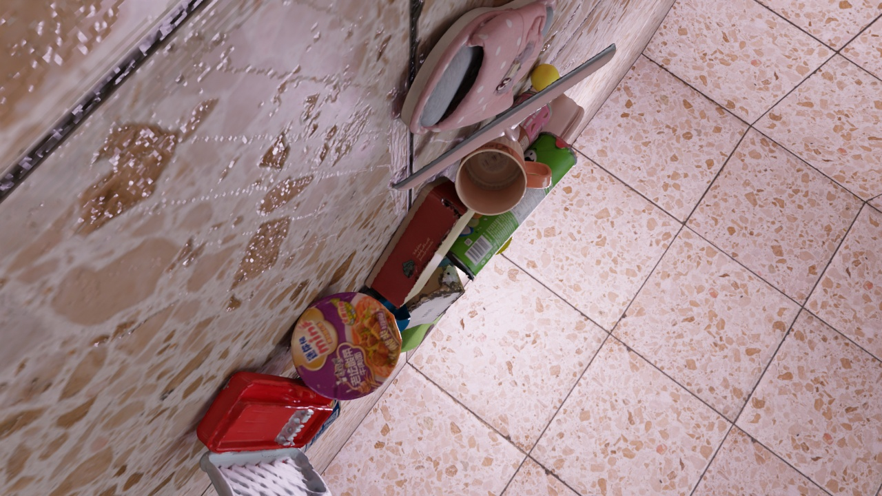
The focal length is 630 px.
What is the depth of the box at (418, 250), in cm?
82.2
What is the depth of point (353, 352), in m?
0.642
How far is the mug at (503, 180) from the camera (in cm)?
78.7
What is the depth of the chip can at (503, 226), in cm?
90.6
